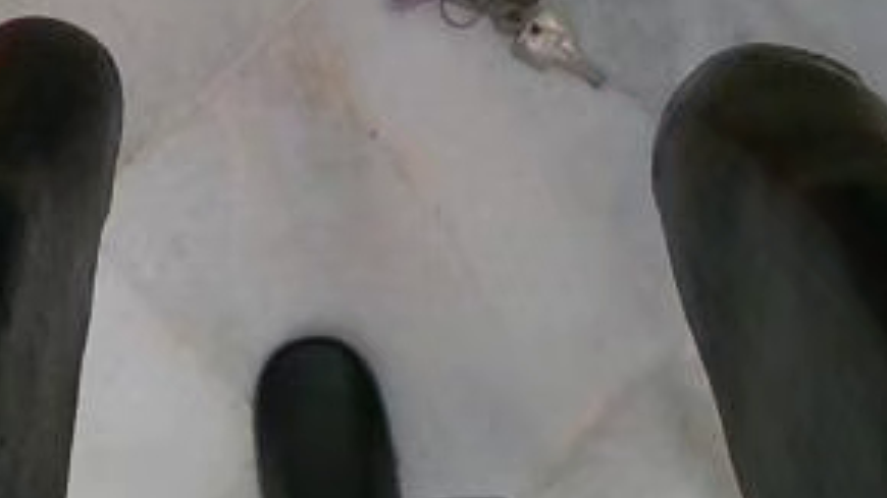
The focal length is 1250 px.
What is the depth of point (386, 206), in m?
0.68
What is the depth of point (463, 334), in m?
0.67
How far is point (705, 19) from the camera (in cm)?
69.5
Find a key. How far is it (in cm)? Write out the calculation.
Position in the image: (542, 44)
Edge pixels: (524, 22), (580, 79)
Apparent size = √((580 − 524)² + (79 − 22)²) = 80 px
True size ≈ 4.4 cm
Distance from the camera = focal length × true size ÷ apparent size = 1250 × 4.4 ÷ 80 = 68.8 cm
